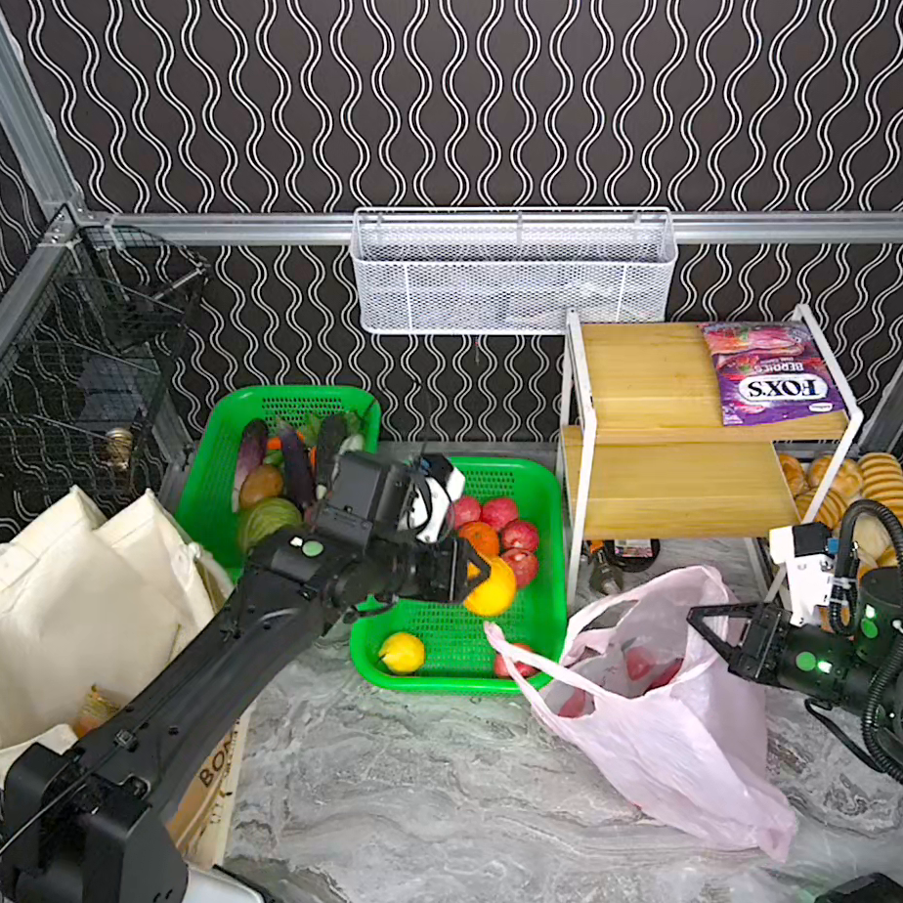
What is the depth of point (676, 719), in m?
0.692
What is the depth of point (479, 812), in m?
0.859
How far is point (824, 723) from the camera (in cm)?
59.4
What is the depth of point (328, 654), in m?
0.992
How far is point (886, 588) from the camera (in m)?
0.530
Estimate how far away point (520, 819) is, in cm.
85.2
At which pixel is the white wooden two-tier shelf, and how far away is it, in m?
(670, 434), 0.790 m
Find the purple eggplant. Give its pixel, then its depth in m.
(253, 449), 1.175 m
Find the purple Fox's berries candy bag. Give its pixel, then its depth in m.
(767, 372), 0.798 m
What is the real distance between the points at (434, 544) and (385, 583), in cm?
7.1
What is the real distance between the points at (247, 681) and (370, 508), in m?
0.174
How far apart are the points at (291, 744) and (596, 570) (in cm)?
47.9
